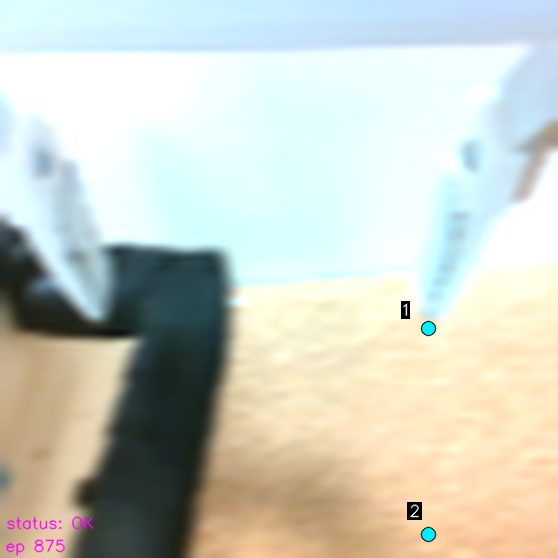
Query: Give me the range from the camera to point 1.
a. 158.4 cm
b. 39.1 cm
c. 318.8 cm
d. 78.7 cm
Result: b.
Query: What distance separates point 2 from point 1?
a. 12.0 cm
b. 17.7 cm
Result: a.
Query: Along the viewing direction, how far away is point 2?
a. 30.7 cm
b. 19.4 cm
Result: a.
